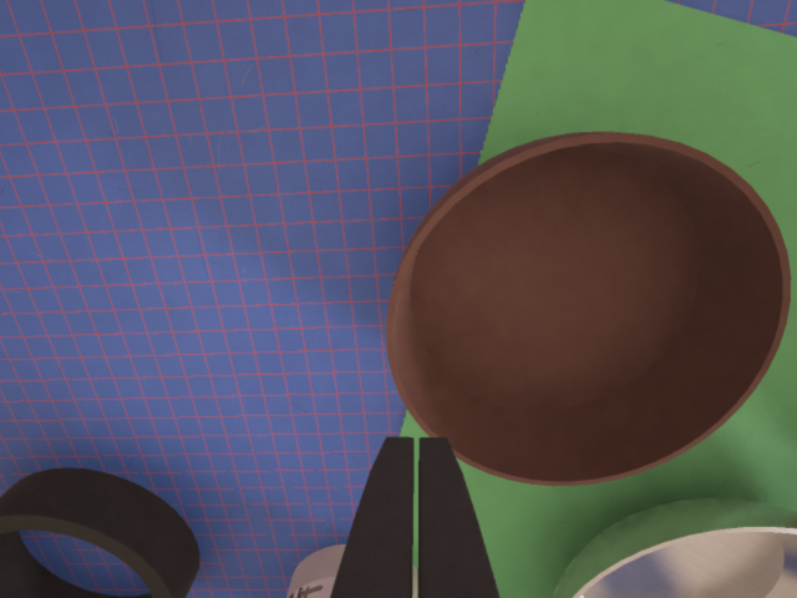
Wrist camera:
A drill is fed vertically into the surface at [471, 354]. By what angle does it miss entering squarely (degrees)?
0
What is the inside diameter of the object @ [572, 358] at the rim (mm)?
97
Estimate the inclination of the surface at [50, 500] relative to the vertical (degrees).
0
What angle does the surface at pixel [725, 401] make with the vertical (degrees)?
1
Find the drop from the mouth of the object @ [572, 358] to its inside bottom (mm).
30
